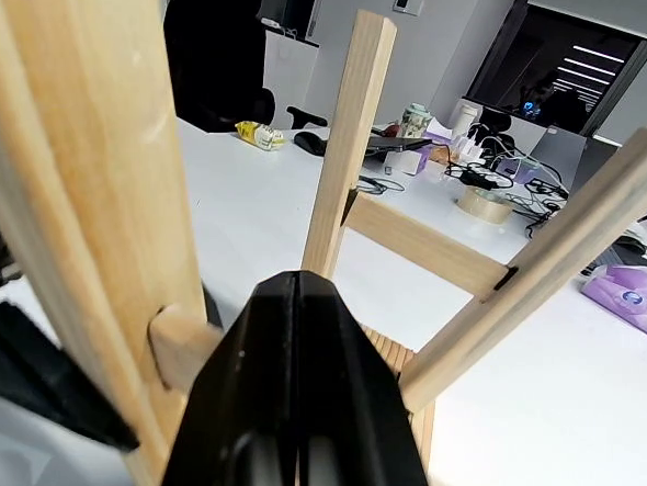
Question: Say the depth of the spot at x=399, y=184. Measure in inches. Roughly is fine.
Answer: 33 inches.

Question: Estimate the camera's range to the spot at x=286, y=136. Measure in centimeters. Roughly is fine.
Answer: 88 centimeters.

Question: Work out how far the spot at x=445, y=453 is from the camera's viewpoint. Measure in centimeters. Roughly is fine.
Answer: 25 centimeters.

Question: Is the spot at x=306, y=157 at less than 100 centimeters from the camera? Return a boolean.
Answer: True

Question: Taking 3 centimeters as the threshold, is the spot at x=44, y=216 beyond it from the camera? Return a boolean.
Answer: True

